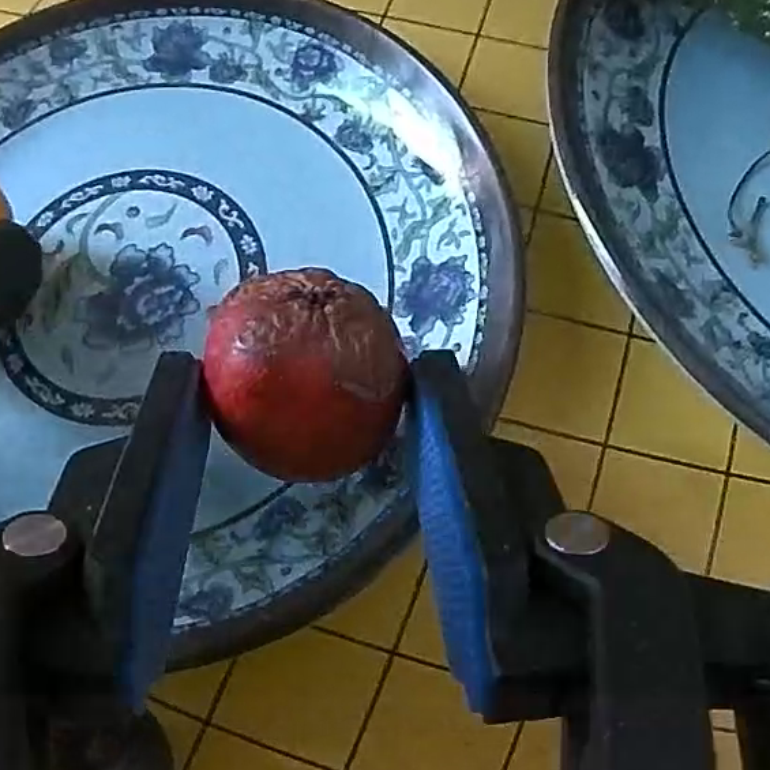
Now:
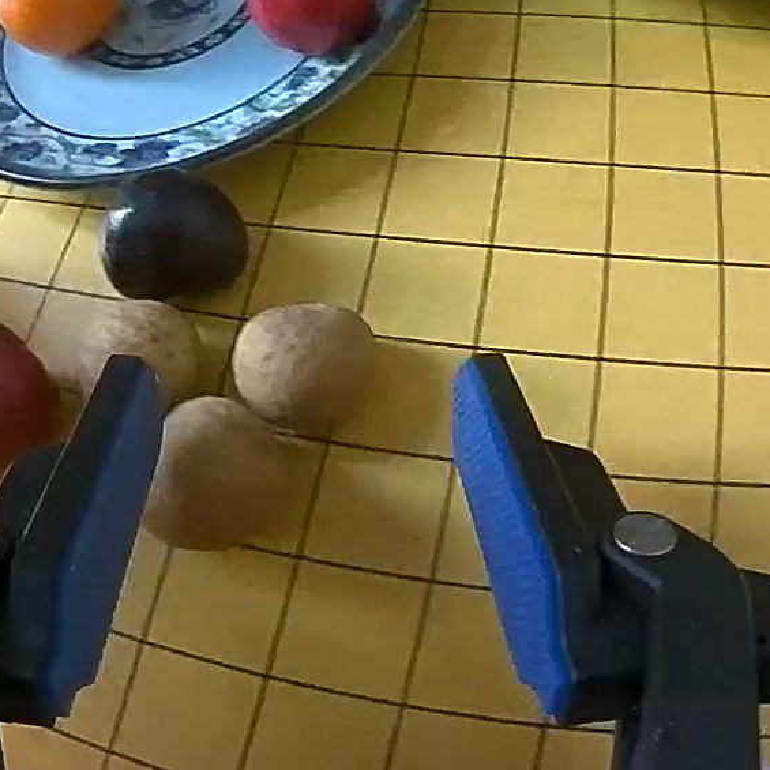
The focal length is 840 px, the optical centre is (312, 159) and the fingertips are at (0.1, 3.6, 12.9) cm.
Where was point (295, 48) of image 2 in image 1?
[274, 474]
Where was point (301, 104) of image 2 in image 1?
[276, 587]
